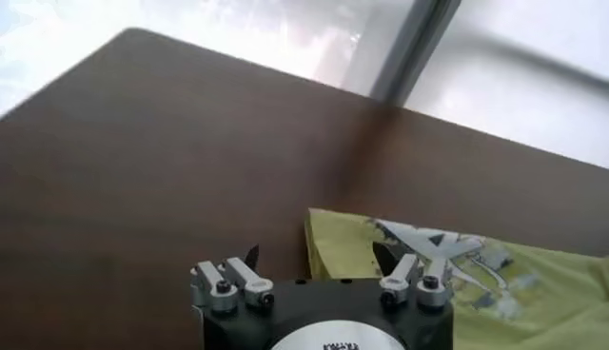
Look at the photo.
Of the spot at pixel x=335, y=209 and the spot at pixel x=472, y=223, the shallower in depth is the spot at pixel x=335, y=209.
Taking depth into account, the spot at pixel x=472, y=223 and the spot at pixel x=335, y=209 are 19.5 cm apart.
The camera depth at the spot at pixel x=232, y=195 is 30.5 cm.
As far as I can tell, the spot at pixel x=200, y=260 is 24.3 cm from the camera.
